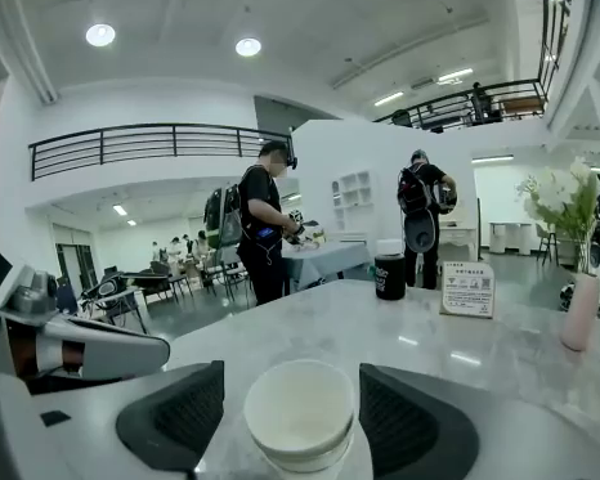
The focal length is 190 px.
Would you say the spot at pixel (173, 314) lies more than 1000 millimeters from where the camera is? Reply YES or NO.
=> YES
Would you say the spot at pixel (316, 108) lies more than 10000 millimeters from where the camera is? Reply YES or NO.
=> NO
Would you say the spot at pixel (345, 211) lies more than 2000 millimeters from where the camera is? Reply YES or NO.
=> YES
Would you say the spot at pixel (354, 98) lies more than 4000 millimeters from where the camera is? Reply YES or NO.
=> YES
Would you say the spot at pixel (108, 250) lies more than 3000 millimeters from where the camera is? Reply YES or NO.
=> YES
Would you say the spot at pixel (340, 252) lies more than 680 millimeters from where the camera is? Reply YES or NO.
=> YES
